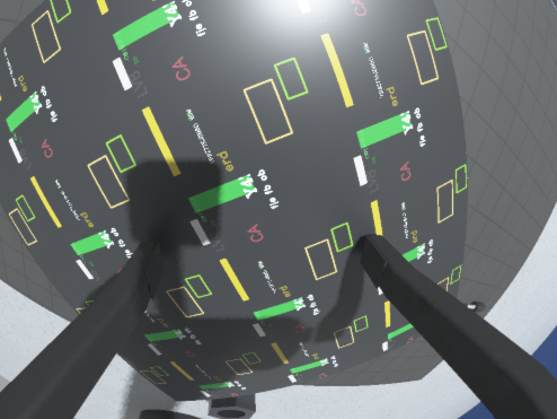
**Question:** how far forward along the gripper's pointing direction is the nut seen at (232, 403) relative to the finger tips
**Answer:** approximately 1.2 centimeters

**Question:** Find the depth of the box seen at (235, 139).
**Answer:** approximately 8.6 centimeters

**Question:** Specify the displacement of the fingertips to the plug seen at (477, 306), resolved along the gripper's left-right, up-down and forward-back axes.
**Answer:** right by 19.8 centimeters, down by 9.5 centimeters, forward by 1.7 centimeters

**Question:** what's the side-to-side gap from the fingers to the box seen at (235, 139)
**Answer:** left by 1.1 centimeters

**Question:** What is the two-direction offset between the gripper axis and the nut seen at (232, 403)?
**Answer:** left by 1.6 centimeters, down by 16.7 centimeters

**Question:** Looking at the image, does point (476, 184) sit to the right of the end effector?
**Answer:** yes

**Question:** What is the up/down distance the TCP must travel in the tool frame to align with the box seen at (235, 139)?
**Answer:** up by 4.4 centimeters

